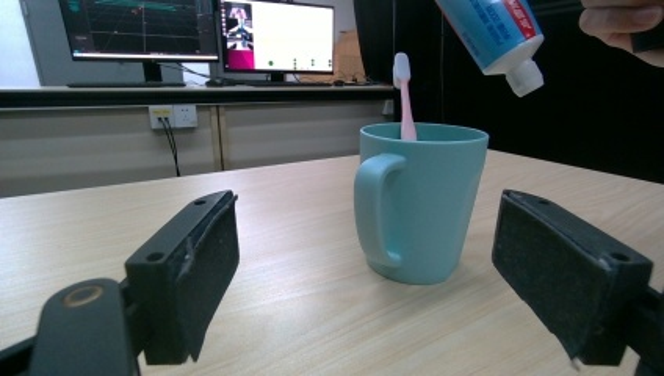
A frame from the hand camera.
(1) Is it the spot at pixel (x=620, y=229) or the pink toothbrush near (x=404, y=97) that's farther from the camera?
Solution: The spot at pixel (x=620, y=229).
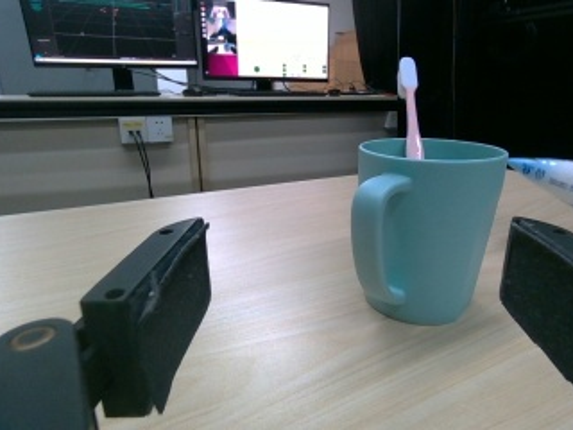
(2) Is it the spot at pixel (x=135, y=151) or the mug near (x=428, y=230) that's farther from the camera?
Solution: The spot at pixel (x=135, y=151).
